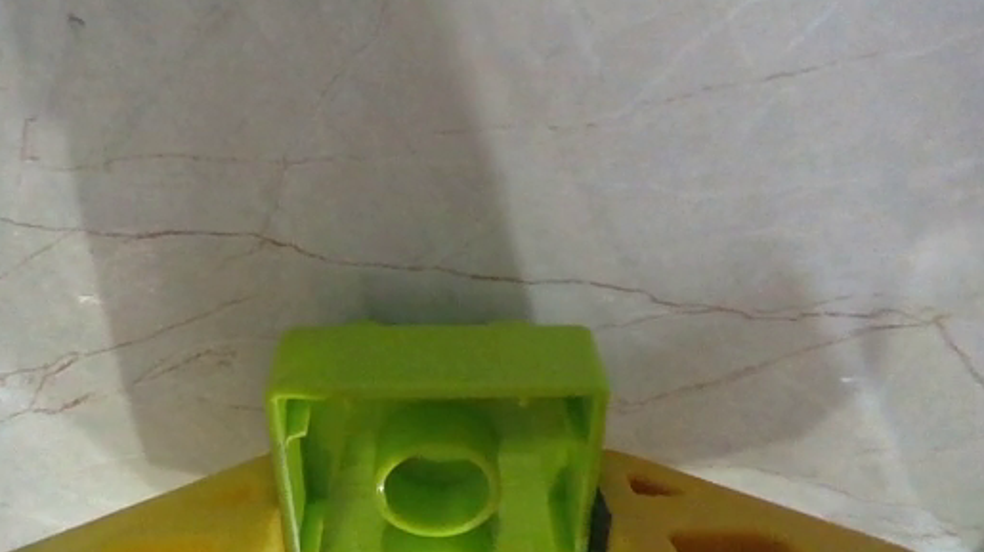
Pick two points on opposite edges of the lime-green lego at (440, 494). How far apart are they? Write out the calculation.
True size ≈ 3.1 cm
Endpoints: (281, 494), (593, 494)
Size in pixels = 593 - 281 = 312 px
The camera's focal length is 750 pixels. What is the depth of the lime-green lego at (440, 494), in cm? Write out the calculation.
Depth = focal length · true size / size in pixels = 750 · 3.1 / 312 = 7.5 cm
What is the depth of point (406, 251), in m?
0.08
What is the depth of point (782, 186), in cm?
7.8
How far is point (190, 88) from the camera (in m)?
0.07
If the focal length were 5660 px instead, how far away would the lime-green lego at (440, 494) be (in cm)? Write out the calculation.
Depth = focal length · true size / size in pixels = 5660 · 3.1 / 312 = 56.2 cm
